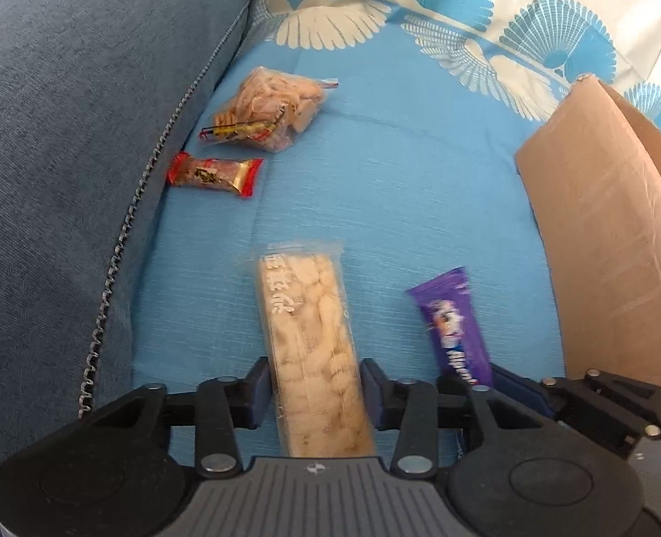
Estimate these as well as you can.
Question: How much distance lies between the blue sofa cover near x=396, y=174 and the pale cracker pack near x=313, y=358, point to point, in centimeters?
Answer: approx 16.6 cm

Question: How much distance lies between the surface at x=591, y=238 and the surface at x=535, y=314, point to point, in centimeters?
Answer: approx 7.5 cm

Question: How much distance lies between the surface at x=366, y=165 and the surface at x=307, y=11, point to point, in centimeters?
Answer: approx 26.5 cm

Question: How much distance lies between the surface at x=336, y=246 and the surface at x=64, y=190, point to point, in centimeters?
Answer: approx 15.7 cm

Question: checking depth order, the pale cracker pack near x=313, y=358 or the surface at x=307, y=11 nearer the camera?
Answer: The nearer one is the pale cracker pack near x=313, y=358.

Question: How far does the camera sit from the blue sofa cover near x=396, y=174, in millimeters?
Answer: 249 mm.

